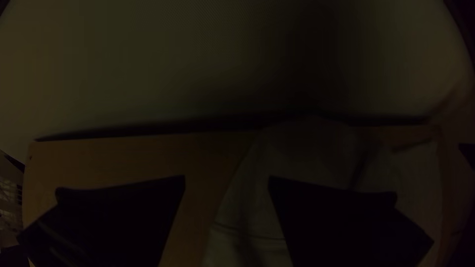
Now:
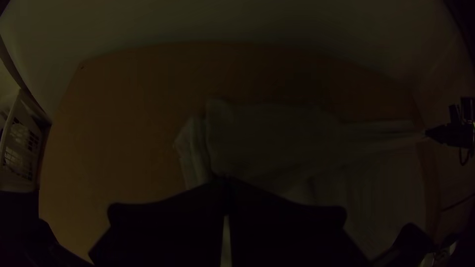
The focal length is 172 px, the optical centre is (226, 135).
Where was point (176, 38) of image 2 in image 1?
[136, 120]
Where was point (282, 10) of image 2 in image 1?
[357, 59]
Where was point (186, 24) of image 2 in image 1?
[145, 97]
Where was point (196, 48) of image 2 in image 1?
[171, 162]
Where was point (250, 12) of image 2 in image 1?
[294, 63]
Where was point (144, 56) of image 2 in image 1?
[85, 169]
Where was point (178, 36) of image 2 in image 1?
[137, 116]
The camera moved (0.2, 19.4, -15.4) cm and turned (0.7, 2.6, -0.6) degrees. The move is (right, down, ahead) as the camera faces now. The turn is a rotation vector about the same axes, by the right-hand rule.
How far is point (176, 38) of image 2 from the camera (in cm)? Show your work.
In image 1: (136, 120)
Lens distortion: too large to triangulate
Depth ~ 31.7 cm
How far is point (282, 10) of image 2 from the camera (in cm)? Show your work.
In image 1: (357, 59)
Lens distortion: too large to triangulate
Depth ~ 27.5 cm
